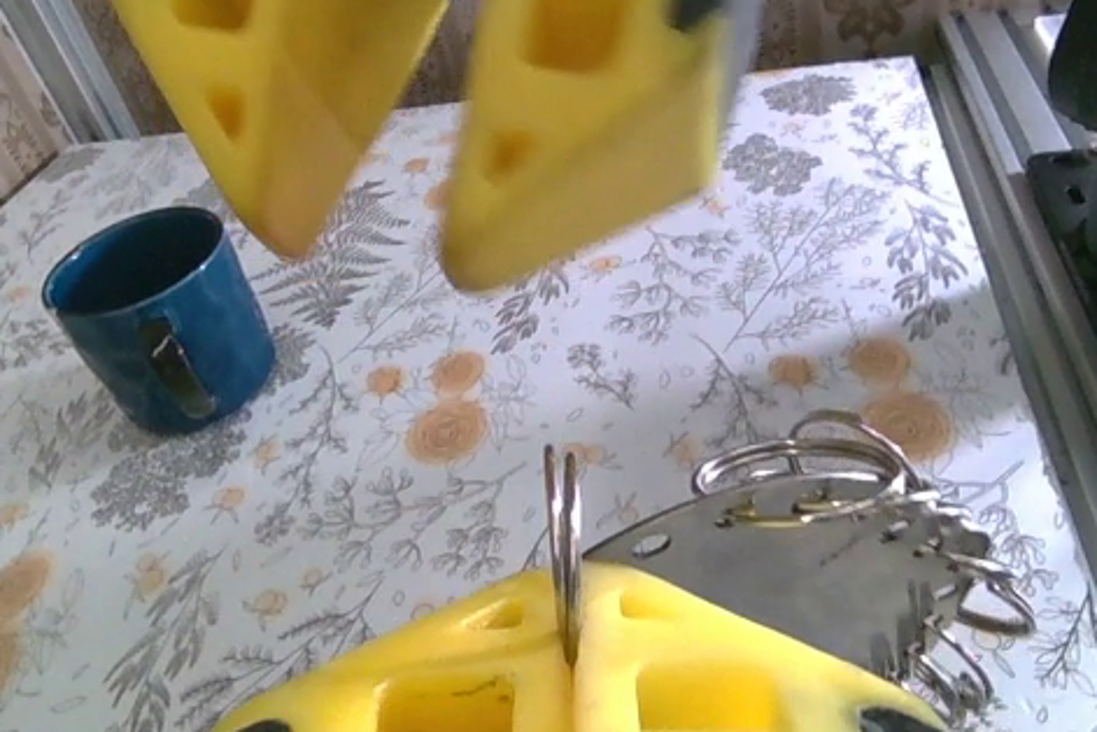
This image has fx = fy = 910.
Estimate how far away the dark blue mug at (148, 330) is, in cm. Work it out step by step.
Real size ≈ 8.3 cm
Edges: (85, 362), (247, 281)
Apparent size = sqrt((247 - 85)^2 + (362 - 281)^2) = 181 px
Depth = focal length * real size / apparent size = 910 * 8.3 / 181 = 41.7 cm
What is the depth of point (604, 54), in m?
0.100
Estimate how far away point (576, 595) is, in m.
0.082
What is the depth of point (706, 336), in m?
0.444
